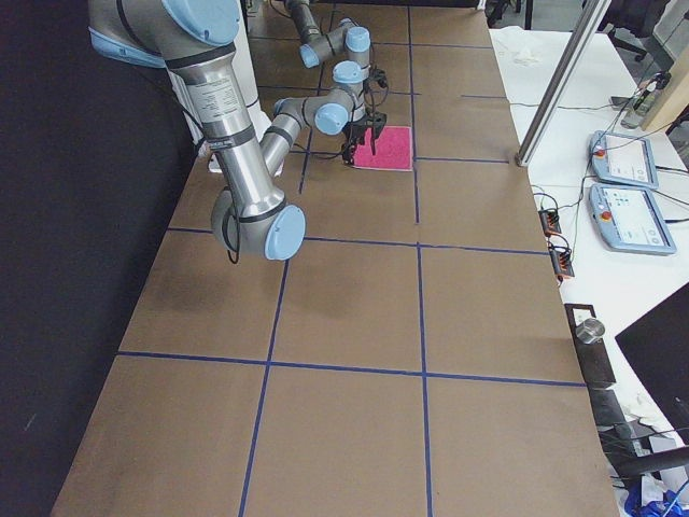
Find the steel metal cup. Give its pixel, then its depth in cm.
(590, 330), 109.3 cm
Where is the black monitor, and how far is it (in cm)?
(656, 345), 88.5 cm
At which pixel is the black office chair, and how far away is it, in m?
(637, 18), 2.978 m
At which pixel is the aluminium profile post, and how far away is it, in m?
(578, 49), 1.079 m
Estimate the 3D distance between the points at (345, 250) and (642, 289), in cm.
95.7
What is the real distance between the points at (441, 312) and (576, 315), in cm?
39.4
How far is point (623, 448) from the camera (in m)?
0.989
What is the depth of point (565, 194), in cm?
151.0
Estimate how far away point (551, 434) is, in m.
0.925
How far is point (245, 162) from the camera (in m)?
0.742
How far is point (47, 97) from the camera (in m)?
0.819
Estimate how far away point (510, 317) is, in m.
1.101
